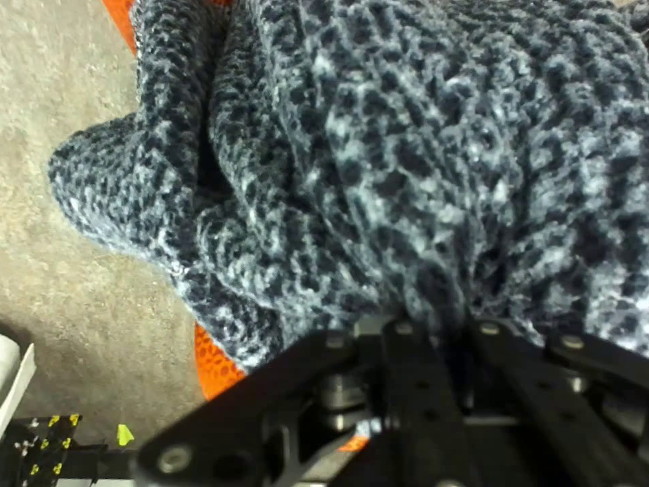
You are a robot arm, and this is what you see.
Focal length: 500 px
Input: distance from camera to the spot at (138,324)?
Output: Roughly 1.996 metres.
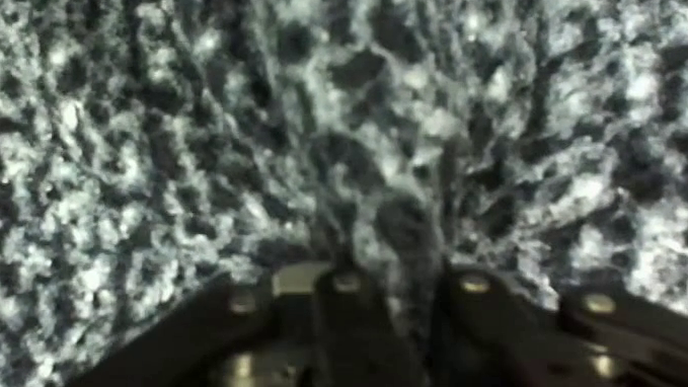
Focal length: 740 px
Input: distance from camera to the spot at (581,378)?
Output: Roughly 0.102 metres.
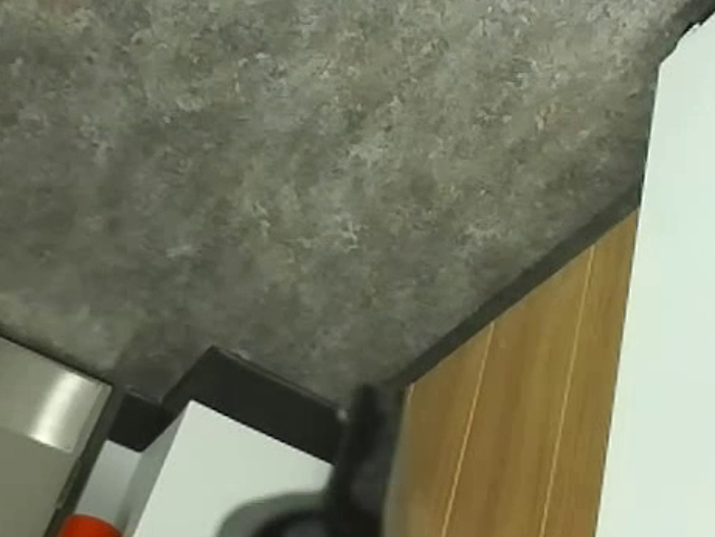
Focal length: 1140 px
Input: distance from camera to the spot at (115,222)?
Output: Roughly 2.414 metres.
